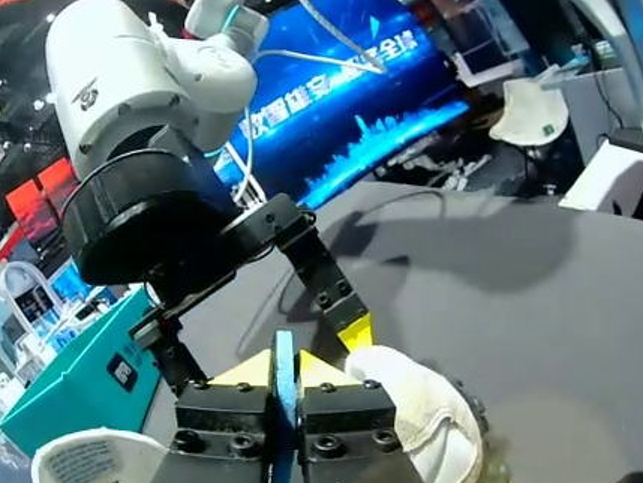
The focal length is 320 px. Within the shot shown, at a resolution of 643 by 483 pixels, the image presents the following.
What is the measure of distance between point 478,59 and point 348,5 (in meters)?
2.734

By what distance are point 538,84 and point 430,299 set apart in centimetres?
190.8

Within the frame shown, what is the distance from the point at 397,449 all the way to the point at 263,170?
2.214 meters

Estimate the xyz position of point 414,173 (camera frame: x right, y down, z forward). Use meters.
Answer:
(0.987, -0.714, 3.208)

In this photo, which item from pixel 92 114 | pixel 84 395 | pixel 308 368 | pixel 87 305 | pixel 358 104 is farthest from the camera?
pixel 87 305

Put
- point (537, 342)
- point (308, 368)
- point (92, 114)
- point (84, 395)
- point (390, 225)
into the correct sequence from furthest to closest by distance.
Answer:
point (390, 225) → point (84, 395) → point (537, 342) → point (92, 114) → point (308, 368)

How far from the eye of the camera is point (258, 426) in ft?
0.239

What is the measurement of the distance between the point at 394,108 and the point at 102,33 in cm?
243.0

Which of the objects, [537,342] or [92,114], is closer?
[92,114]

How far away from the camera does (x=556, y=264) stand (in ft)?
0.741

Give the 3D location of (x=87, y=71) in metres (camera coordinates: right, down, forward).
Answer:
(-0.155, -0.115, 0.147)

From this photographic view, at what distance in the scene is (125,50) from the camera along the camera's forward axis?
159 mm

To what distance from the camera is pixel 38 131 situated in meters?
4.211

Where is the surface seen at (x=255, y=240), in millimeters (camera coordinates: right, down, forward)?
(-34, 0, 160)

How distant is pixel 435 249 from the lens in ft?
1.249

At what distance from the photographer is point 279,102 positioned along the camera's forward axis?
2070mm

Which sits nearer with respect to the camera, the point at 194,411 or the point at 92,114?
the point at 194,411

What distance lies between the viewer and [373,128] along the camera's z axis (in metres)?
2.299

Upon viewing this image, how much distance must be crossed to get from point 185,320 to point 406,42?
2.532 m

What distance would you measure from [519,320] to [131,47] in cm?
35.5

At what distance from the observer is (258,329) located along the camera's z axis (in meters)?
0.470

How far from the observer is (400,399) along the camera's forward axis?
0.320 feet

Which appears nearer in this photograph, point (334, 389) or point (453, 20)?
point (334, 389)
